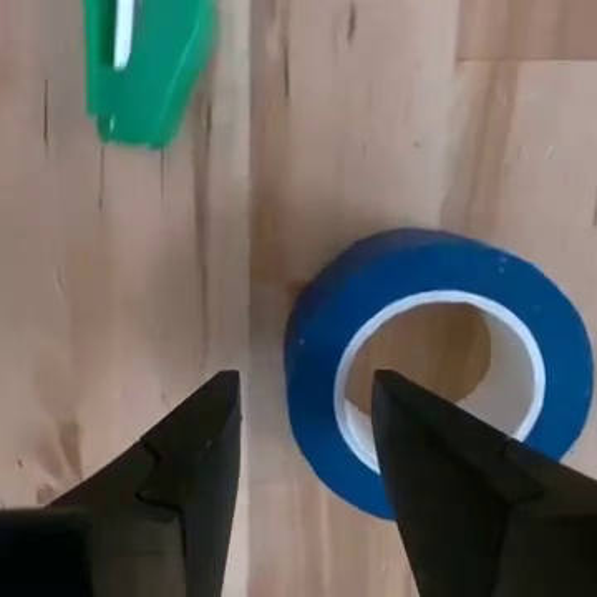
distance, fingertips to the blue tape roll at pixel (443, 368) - 4 cm.
